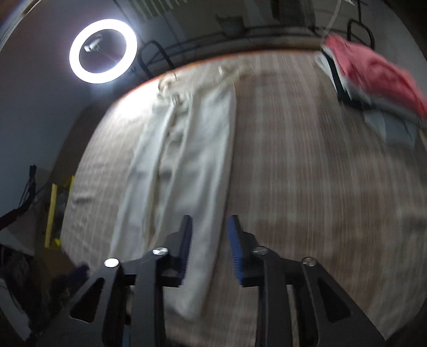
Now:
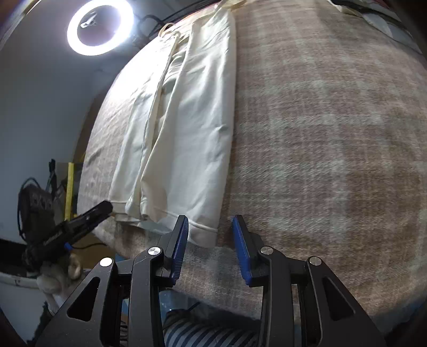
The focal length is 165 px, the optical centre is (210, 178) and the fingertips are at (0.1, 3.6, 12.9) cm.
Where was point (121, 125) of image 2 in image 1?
[114, 186]
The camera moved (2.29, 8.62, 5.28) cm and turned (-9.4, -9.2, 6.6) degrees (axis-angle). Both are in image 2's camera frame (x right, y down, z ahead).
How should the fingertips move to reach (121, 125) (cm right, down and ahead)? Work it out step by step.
In image 1: (114, 186)
Lens distortion: too large to triangulate
Depth ~ 26.9 cm
Right of the camera ~ -17.0 cm
Down from the camera ~ -9.9 cm
Offset = (right, down, depth) - fingertips = (-17.0, -9.9, 26.9) - (0.1, 3.6, 12.9) = (-17.1, -13.5, 14.0) cm
If I closed now, would that point be between the fingertips? no
